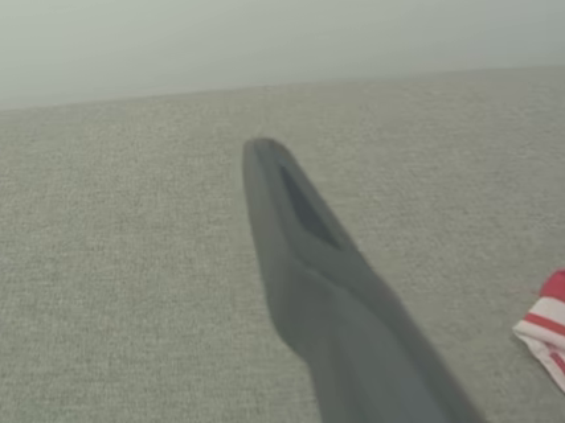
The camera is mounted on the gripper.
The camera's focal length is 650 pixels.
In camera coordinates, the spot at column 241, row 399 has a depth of 10 in.
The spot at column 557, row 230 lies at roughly 13 in from the camera.
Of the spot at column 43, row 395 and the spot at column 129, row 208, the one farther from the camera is the spot at column 129, row 208.
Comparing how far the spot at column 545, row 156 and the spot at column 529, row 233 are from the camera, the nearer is the spot at column 529, row 233.
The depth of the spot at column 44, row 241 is 13 in.
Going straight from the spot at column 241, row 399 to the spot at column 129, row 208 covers 5 in.
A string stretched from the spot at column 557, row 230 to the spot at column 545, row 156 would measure 3 in.
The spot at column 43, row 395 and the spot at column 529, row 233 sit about 9 in from each other.
